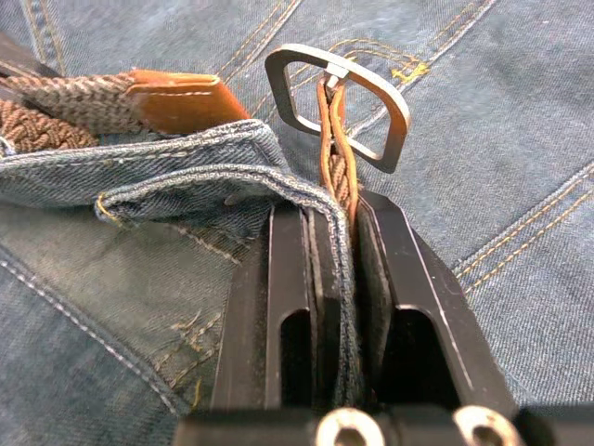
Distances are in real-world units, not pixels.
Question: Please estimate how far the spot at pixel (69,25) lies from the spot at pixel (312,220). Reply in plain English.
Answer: Just about 17.0 centimeters.

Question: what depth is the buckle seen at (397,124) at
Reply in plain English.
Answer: About 9.5 centimeters from the camera.

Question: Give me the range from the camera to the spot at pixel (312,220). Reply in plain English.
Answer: Estimated at 7.2 centimeters.

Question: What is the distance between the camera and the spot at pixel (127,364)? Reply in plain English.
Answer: Close to 9.2 centimeters.

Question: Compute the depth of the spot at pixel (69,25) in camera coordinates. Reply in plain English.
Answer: Around 16.8 centimeters.

